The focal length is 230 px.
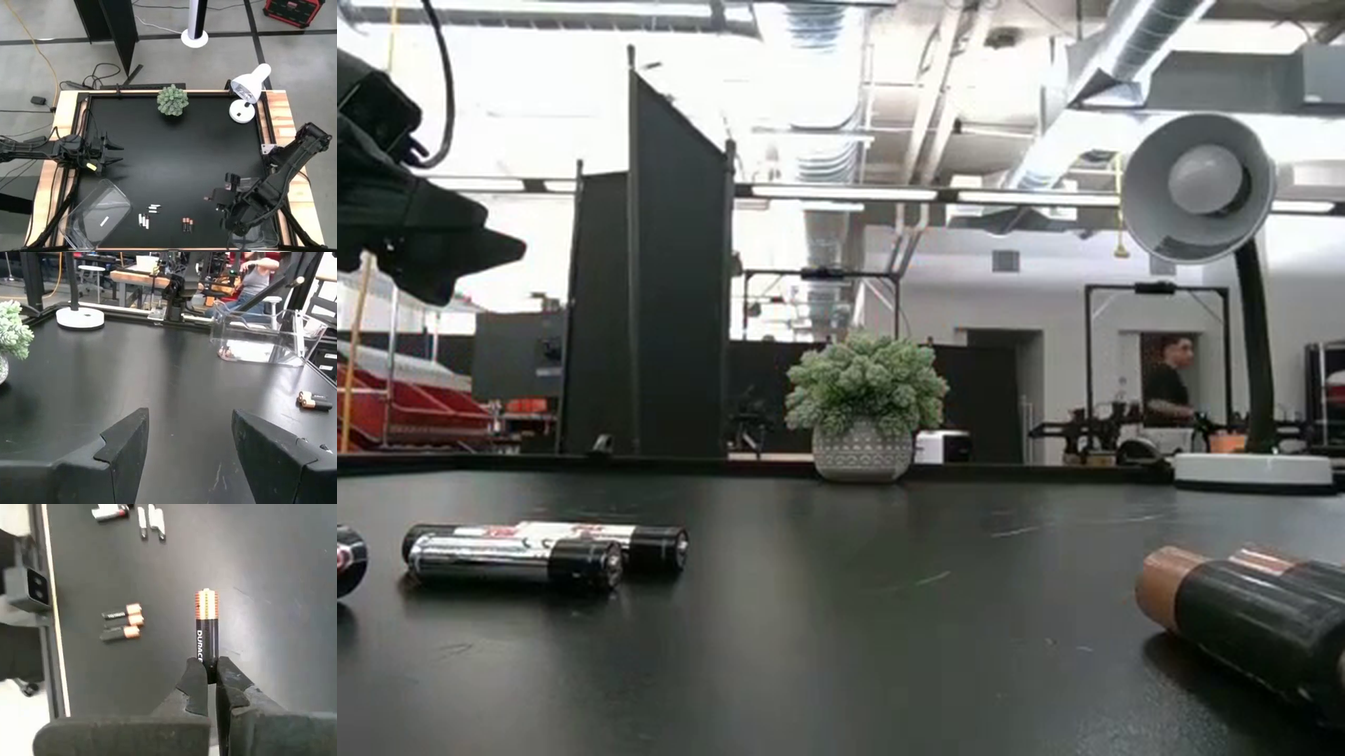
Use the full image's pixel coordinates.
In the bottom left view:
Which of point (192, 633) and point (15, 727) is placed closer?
point (192, 633)

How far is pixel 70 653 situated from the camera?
0.992 feet

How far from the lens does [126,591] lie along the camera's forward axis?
0.316 m

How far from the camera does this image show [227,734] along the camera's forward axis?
0.068 m

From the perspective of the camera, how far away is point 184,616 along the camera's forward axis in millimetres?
305

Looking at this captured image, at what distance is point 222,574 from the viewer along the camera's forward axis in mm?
314

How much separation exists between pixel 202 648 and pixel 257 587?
24.0cm

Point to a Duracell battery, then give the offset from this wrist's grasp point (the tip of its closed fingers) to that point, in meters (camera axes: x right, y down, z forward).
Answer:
(206, 630), offset (0.003, -0.019, -0.005)

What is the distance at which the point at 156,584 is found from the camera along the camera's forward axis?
1.037ft

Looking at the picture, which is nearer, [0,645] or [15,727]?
[0,645]

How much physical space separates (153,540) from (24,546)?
0.562ft

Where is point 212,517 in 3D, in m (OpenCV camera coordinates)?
(0.066, -0.167, 0.335)

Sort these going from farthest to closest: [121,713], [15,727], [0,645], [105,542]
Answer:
[15,727]
[0,645]
[105,542]
[121,713]

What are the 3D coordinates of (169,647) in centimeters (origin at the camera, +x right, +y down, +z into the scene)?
(0.1, 2.2, 29.7)

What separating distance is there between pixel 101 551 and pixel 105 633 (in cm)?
12.5

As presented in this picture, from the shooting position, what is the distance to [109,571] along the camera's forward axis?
324mm

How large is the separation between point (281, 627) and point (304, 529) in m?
0.154

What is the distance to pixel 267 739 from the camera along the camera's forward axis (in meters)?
0.043
